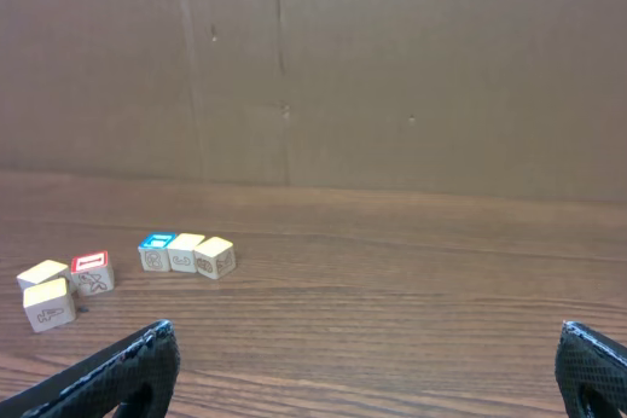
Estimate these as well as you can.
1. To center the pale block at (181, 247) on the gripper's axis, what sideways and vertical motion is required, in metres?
0.197 m to the left; 0.149 m down
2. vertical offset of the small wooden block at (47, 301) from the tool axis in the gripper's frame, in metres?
0.150 m down
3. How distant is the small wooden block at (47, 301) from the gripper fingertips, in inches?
14.6 in
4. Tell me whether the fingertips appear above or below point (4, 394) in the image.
above
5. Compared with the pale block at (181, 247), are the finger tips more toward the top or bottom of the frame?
bottom
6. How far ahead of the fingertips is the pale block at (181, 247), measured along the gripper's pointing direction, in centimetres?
28.4 cm
